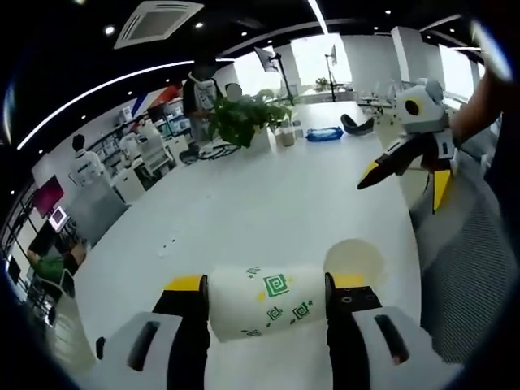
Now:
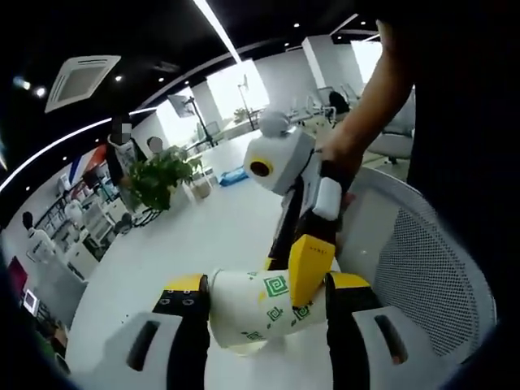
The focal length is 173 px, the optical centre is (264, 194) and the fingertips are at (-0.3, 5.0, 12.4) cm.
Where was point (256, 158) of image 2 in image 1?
[411, 98]
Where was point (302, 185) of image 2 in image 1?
[434, 142]
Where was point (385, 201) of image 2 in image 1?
[466, 190]
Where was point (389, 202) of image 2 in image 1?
[469, 192]
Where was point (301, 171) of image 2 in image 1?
[439, 131]
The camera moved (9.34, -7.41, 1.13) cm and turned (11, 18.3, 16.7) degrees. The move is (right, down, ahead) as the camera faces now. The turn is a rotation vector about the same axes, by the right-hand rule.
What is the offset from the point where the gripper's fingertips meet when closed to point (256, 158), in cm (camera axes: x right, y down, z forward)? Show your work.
In image 1: (411, 98)
Lens distortion: too large to triangulate
Depth by eye ~ 18.3 cm
Right of the camera = (x - centre x) * depth / focal length = (256 - 264) * 18.3 / 173 = -0.8 cm
Down from the camera = (y - centre y) * depth / focal length = (158 - 194) * 18.3 / 173 = -3.8 cm
Offset = (right, down, depth) - fingertips = (-0.8, -3.8, 18.3) - (-0.3, 5.0, 12.4) = (-0.5, -8.8, 5.9) cm
Would the fingertips close on that exact spot? no
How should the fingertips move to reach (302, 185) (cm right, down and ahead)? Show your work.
In image 1: (434, 142)
Lens distortion: too large to triangulate
Depth by eye ~ 19.6 cm
Right of the camera = (x - centre x) * depth / focal length = (302 - 264) * 19.6 / 173 = 4.3 cm
Down from the camera = (y - centre y) * depth / focal length = (185 - 194) * 19.6 / 173 = -1.0 cm
Offset = (right, down, depth) - fingertips = (4.3, -1.0, 19.6) - (-0.3, 5.0, 12.4) = (4.6, -6.0, 7.2) cm
Would the fingertips close on that exact spot? no
